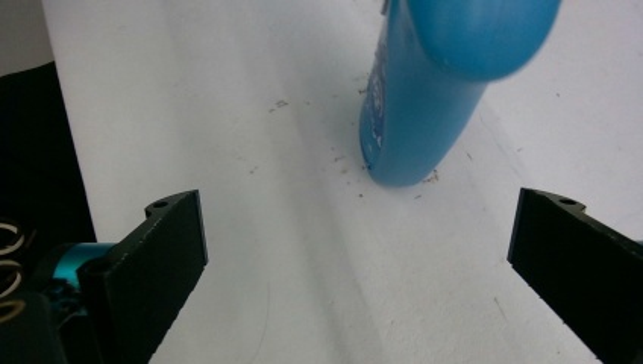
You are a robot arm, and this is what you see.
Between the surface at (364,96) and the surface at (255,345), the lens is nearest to the surface at (255,345).
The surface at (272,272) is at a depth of 227 millimetres.
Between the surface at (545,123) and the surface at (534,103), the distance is 18 millimetres.
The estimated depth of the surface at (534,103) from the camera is 261 millimetres.
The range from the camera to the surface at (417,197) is 241 millimetres.
